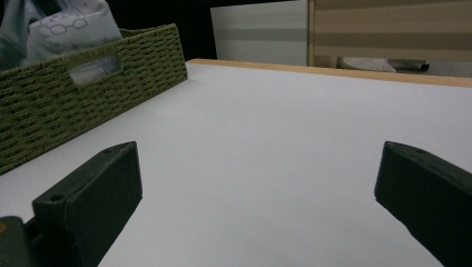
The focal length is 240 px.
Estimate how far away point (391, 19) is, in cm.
119.1
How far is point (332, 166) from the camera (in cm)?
25.4
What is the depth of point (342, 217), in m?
0.202
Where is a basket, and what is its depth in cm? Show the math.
Location: (52, 108)
Endpoints: (66, 56), (99, 123)
Apparent size = √((99 - 66)² + (123 - 56)²) = 75 px
Physical size ≈ 11.6 cm
Depth = focal length · physical size / apparent size = 240 · 11.6 / 75 = 37.1 cm
